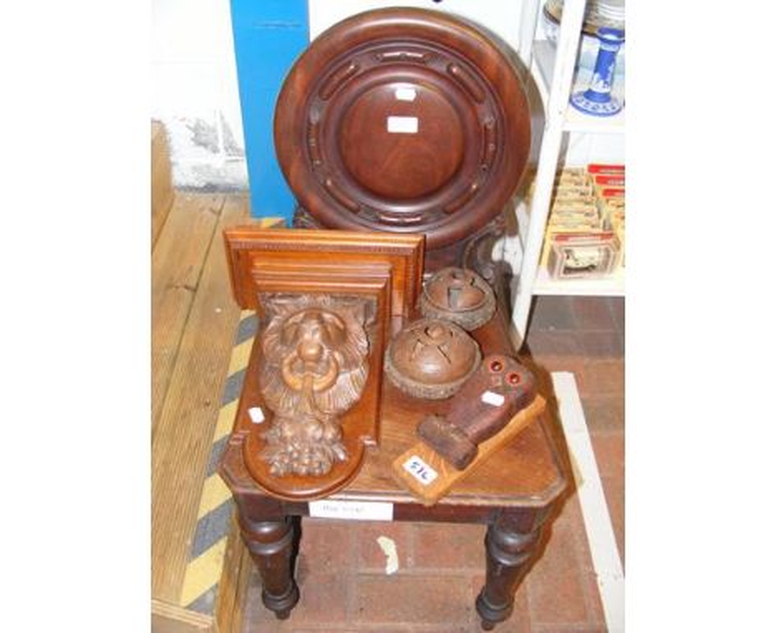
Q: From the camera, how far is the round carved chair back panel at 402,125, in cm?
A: 158.0
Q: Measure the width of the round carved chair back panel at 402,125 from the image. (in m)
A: 0.380
